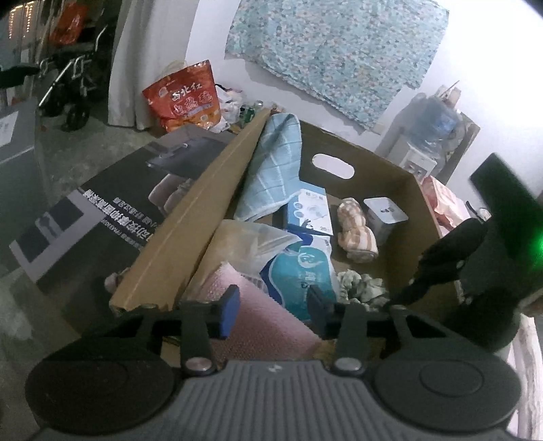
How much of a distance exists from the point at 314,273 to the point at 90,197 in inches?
14.92

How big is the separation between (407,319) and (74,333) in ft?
1.06

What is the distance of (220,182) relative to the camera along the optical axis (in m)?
0.24

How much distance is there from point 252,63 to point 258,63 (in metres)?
0.06

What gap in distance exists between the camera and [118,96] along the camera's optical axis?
1061mm

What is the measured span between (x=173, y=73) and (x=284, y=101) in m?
0.84

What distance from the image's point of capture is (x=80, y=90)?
95.7 cm

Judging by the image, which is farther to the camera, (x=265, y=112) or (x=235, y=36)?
(x=235, y=36)

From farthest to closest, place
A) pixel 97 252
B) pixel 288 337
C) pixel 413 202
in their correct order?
pixel 413 202
pixel 97 252
pixel 288 337

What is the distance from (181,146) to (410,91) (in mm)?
1630

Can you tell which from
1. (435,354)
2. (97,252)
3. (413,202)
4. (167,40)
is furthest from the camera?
(167,40)

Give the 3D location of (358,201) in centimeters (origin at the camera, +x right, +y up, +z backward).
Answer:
(15.5, 5.4, -44.6)

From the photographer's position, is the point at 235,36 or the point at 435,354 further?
the point at 235,36

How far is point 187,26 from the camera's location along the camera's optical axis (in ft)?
2.92

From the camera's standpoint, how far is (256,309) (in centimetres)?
18.3

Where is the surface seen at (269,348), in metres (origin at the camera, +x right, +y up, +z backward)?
(-0.003, -0.085, -0.172)

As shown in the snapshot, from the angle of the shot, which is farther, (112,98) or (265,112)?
(112,98)

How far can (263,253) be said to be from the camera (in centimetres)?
25.0

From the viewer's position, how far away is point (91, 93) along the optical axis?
1.14 m

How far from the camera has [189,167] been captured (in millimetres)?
478

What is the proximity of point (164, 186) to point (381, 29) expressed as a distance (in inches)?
65.53

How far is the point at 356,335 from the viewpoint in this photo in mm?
75

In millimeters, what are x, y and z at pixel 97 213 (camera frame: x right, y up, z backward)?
(-281, 29, -334)
